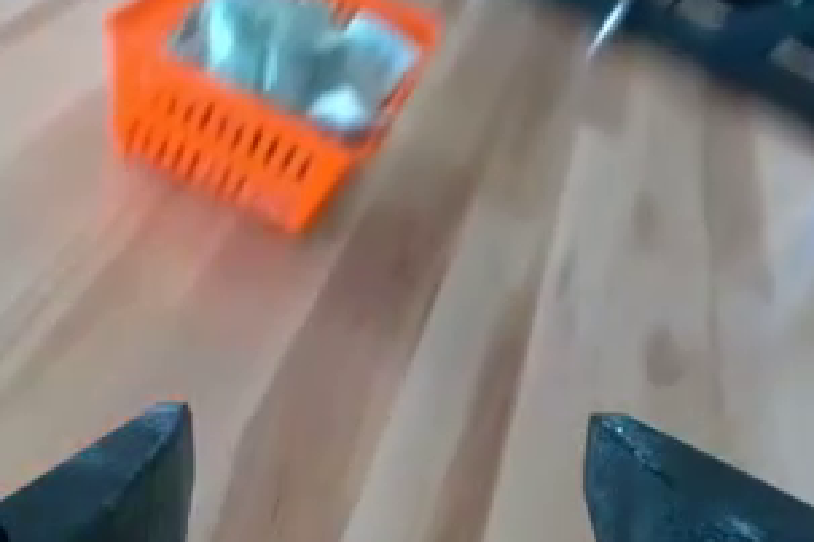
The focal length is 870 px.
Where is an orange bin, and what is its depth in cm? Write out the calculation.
Location: (243, 148)
Opposite edges: (125, 8), (382, 136)
Apparent size = sqrt((382 - 125)**2 + (136 - 8)**2) = 287 px
Actual size ~ 11.9 cm
Distance from the camera = focal length * actual size / apparent size = 870 * 11.9 / 287 = 36.1 cm
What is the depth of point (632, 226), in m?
0.482
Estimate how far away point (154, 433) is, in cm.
9.7
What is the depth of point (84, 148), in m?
0.364
